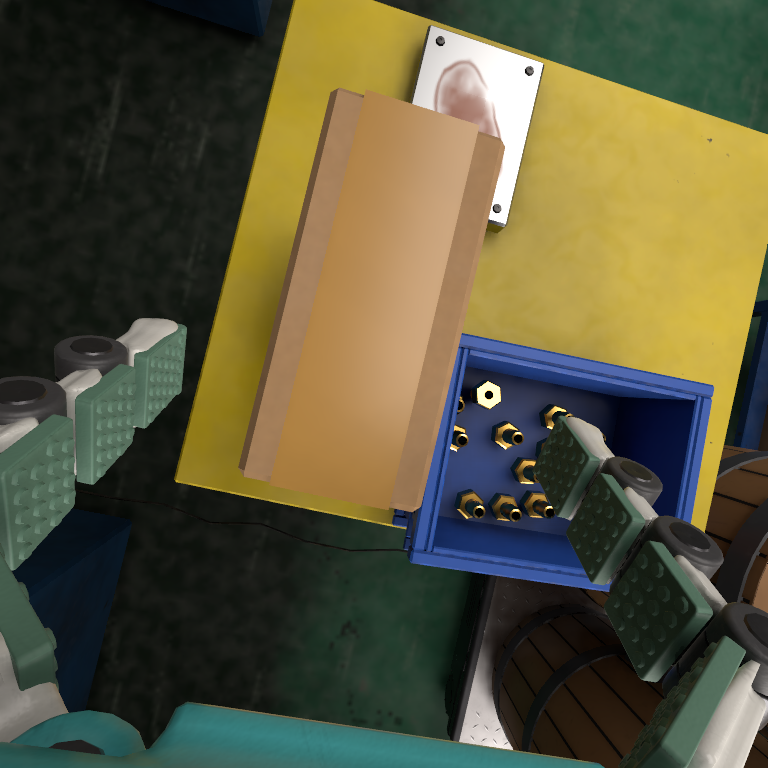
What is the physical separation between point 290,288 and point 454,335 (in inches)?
2.68

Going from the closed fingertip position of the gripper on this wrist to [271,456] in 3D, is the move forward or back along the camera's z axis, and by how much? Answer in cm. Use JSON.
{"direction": "forward", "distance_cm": 3.5}

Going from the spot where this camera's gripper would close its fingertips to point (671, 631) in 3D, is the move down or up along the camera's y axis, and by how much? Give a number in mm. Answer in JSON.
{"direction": "down", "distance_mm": 42}

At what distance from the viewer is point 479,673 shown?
110.4 cm

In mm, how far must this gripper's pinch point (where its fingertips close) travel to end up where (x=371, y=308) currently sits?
53

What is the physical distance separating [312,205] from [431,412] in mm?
95

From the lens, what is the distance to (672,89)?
133.5cm

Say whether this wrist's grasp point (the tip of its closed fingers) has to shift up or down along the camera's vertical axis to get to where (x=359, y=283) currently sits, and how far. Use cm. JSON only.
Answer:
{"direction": "up", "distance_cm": 4.6}

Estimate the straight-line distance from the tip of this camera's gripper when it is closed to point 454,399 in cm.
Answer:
16.4

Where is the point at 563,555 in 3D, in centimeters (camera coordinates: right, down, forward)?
(12.9, 12.4, 34.2)

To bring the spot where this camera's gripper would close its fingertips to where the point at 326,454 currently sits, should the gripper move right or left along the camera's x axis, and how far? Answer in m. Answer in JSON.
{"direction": "left", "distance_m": 0.019}

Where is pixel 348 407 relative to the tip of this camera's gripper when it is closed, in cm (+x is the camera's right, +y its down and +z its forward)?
(-1.0, 0.4, 3.8)

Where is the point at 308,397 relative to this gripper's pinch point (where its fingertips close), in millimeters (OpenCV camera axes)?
(-26, 0, 36)

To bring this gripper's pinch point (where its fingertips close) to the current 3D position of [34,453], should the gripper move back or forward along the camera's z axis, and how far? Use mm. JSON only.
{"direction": "back", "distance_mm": 70}

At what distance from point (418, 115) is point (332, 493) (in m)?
0.155

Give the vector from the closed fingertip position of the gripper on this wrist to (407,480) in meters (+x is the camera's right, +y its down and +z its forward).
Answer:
(0.013, 0.033, 0.041)

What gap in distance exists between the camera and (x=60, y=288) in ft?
3.747

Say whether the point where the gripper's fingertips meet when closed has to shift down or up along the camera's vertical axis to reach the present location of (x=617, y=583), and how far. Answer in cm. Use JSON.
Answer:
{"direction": "down", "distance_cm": 4.3}

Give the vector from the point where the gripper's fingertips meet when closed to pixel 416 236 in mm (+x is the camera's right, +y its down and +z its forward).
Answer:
(17, -65, 41)

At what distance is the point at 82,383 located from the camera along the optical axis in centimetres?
9.8
